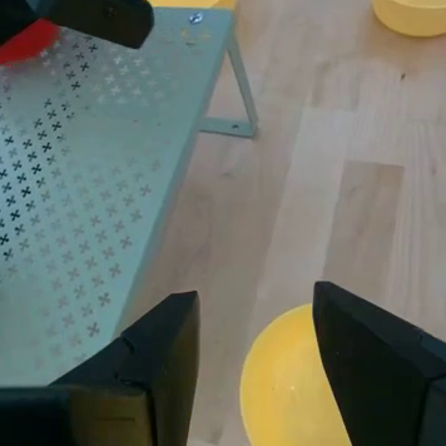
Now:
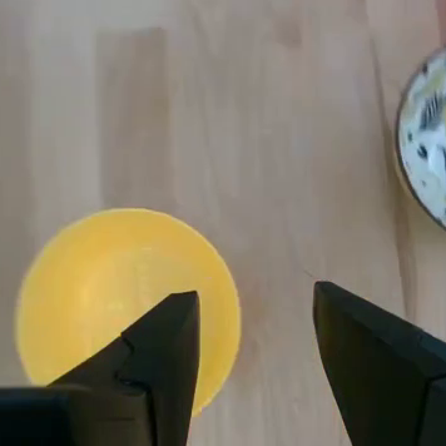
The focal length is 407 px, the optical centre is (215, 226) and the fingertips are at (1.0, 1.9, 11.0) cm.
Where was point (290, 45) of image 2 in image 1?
out of view
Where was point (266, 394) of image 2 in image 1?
out of view
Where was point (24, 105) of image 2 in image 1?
[275, 200]
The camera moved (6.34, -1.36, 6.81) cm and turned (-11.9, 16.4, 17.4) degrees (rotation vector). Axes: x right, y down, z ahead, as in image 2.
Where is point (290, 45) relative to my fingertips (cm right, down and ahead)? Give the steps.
Match in image 1: out of view, so can't triangulate
Depth ~ 27.4 cm
Right of the camera = (x - centre x) * depth / focal length = (290 - 215) * 27.4 / 407 = 5.0 cm
Down from the camera = (y - centre y) * depth / focal length = (45 - 226) * 27.4 / 407 = -12.2 cm
From the fingertips = (right, down, depth) - fingertips = (5.0, -12.2, 27.4) - (1.0, 1.9, 11.0) = (4.0, -14.1, 16.4) cm
Between the fingers? no
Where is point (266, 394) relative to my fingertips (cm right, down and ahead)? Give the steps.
Match in image 1: out of view, so can't triangulate
Depth ~ 24.9 cm
Right of the camera = (x - centre x) * depth / focal length = (266 - 215) * 24.9 / 407 = 3.1 cm
Down from the camera = (y - centre y) * depth / focal length = (394 - 226) * 24.9 / 407 = 10.3 cm
From the fingertips = (right, down, depth) - fingertips = (3.1, 10.3, 24.9) - (1.0, 1.9, 11.0) = (2.1, 8.4, 13.9) cm
Between the fingers? no
